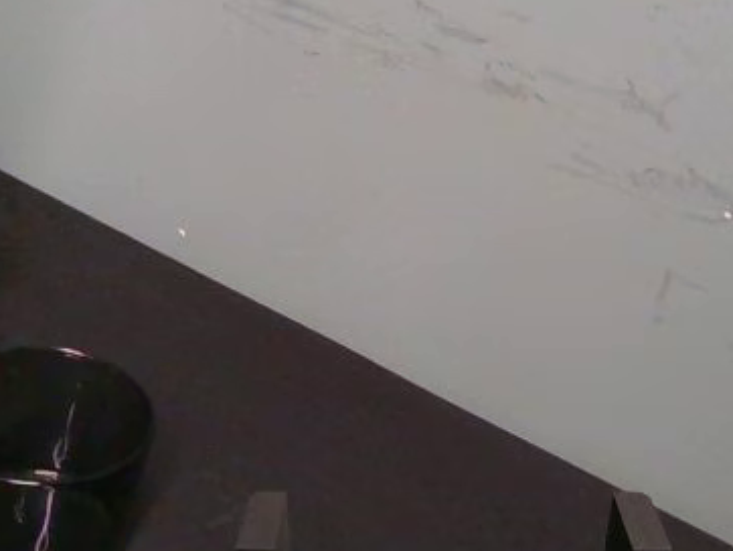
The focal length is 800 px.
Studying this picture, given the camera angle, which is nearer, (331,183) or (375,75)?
(375,75)

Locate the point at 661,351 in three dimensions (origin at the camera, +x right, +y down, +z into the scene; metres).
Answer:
(0.150, 0.039, 0.397)

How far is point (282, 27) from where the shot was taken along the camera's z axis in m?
0.41

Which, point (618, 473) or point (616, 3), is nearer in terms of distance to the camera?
point (616, 3)

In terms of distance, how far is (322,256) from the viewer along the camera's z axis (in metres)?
0.44

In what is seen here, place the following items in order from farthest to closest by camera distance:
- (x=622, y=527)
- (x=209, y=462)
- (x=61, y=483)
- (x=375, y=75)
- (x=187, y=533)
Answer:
(x=375, y=75) > (x=209, y=462) > (x=187, y=533) > (x=61, y=483) > (x=622, y=527)

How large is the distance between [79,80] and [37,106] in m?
0.04

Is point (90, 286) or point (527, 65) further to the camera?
point (90, 286)

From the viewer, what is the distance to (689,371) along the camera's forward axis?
1.298ft

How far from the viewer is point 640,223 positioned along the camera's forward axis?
1.242 ft

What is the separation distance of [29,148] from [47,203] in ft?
0.14

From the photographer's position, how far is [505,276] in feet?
1.34

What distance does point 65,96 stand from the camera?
1.535ft

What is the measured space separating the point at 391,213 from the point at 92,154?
0.18 meters

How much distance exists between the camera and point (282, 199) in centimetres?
43.9

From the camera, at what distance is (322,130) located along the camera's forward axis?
418 millimetres

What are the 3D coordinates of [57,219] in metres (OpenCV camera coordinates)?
(-0.173, -0.031, 0.460)

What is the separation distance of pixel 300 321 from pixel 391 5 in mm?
182

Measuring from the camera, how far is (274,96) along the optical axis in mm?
421

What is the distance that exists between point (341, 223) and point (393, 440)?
0.395ft

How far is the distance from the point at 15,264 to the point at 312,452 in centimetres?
18.2

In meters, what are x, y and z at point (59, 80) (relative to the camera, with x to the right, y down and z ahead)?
(-0.174, -0.112, 0.466)

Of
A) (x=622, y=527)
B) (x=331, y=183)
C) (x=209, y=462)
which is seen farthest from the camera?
(x=331, y=183)
